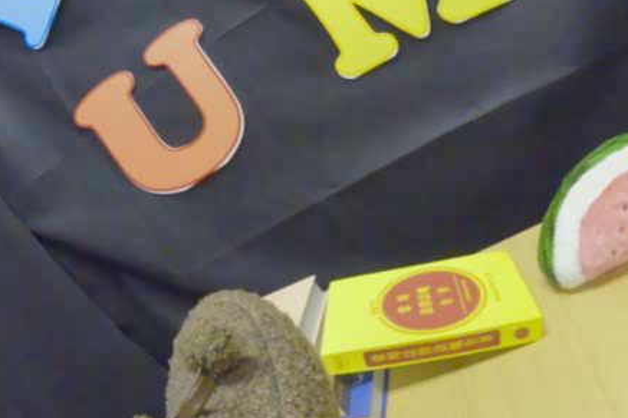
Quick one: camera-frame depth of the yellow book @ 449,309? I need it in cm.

The yellow book @ 449,309 is at a depth of 56.1 centimetres.

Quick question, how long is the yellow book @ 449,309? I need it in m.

The true length of the yellow book @ 449,309, not its pixel size, is 0.270 metres.

